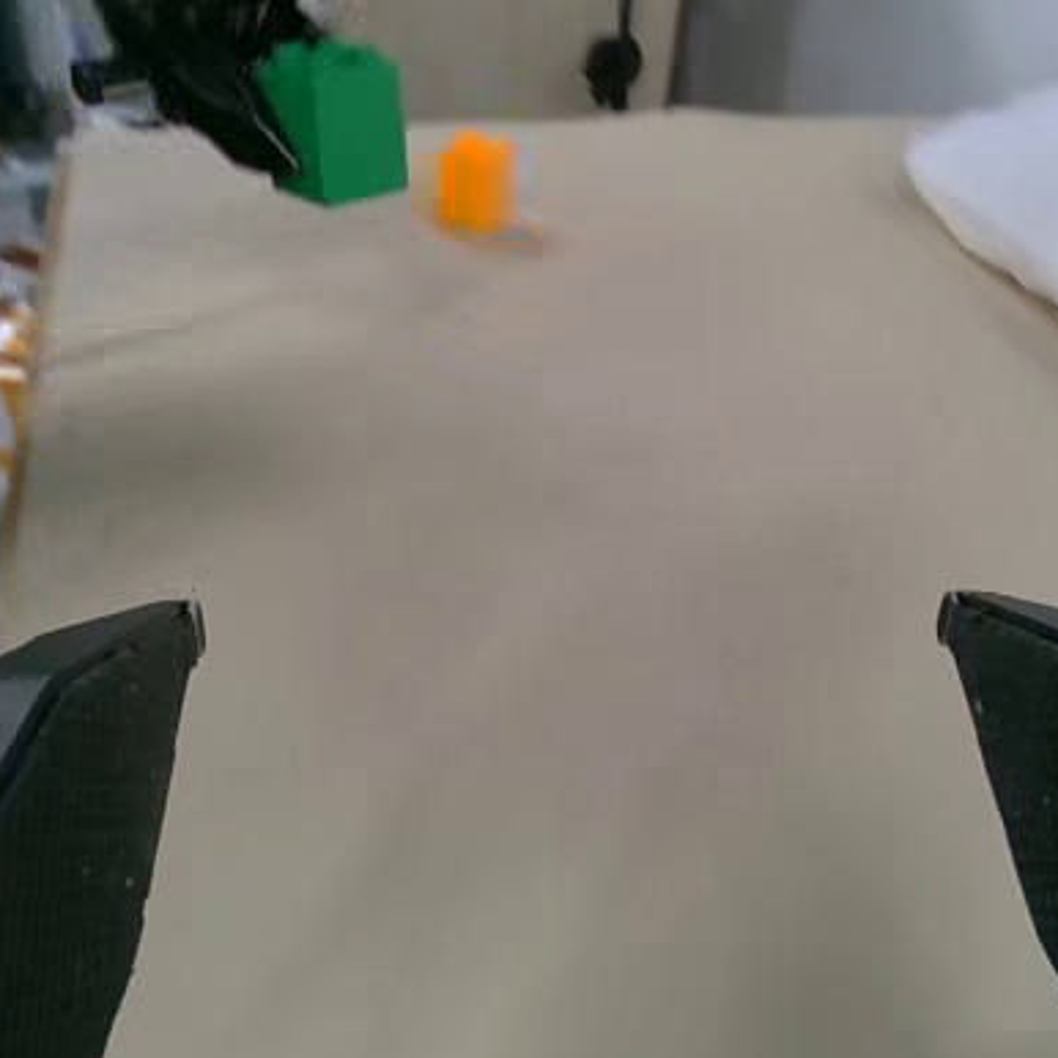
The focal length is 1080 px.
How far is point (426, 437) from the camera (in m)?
0.387
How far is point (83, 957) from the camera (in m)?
0.074
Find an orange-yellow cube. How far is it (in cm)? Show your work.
Pixel: (478, 171)
Opposite edges: (478, 132), (478, 231)
Apparent span = 231 - 132 = 99 px
Real span: about 4.7 cm
Depth = focal length * real span / apparent span = 1080 * 4.7 / 99 = 51.3 cm
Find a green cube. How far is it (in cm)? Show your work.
Pixel: (333, 94)
Opposite edges: (322, 42), (353, 197)
Apparent span = sqrt((353 - 322)^2 + (197 - 42)^2) = 158 px
Real span: about 4.9 cm
Depth = focal length * real span / apparent span = 1080 * 4.9 / 158 = 33.5 cm
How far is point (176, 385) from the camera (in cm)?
40.4
